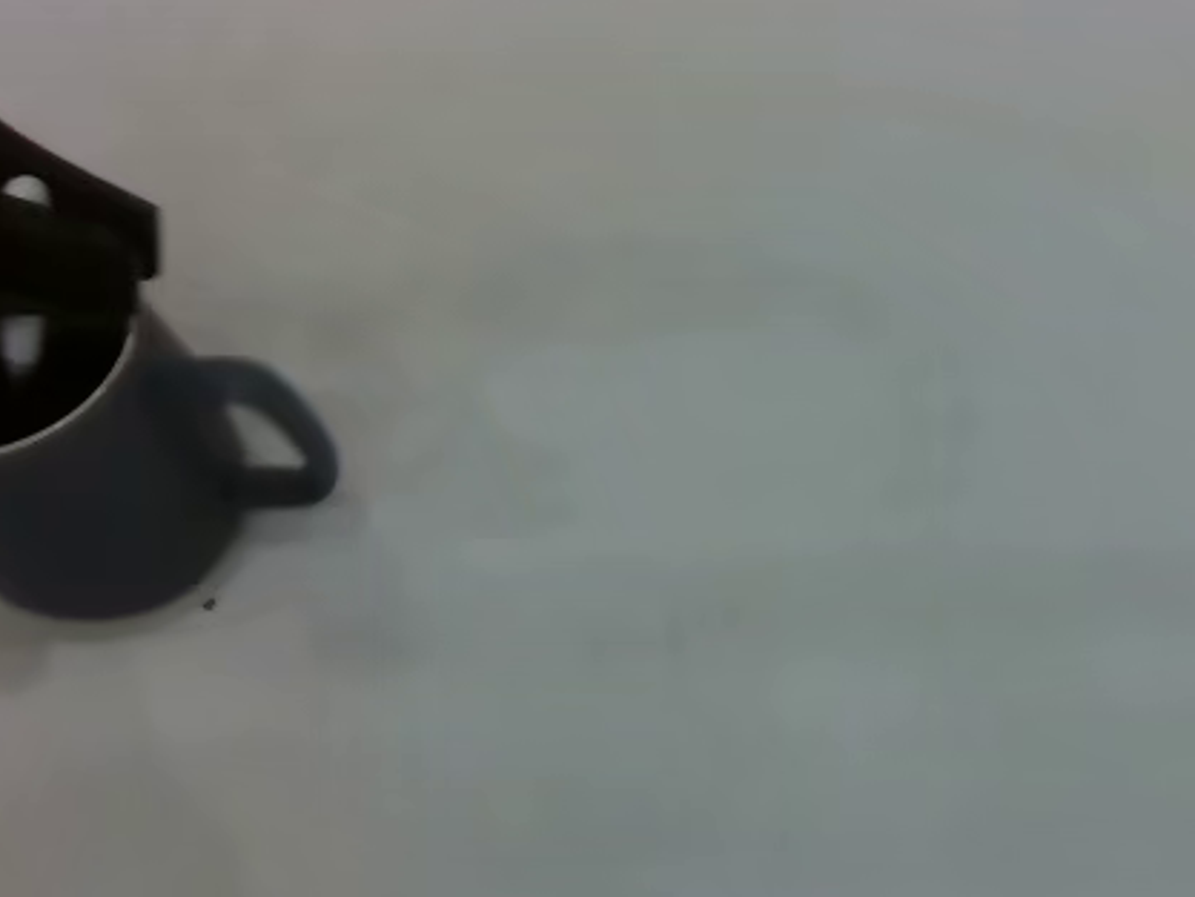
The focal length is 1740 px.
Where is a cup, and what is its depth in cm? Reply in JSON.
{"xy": [90, 482], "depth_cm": 49.1}
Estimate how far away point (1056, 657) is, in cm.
52.5
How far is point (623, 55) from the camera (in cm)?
64.7
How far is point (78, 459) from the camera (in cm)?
48.0
